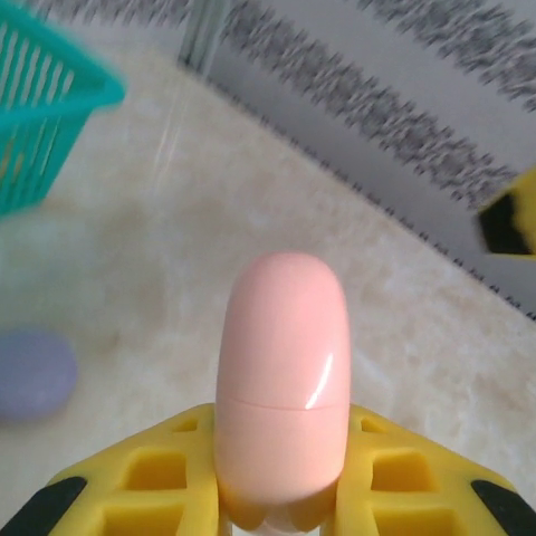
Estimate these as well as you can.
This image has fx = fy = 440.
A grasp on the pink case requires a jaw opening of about 1.9 cm.
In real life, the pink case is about 3.6 cm long.
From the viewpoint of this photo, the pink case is 5.8 cm away.
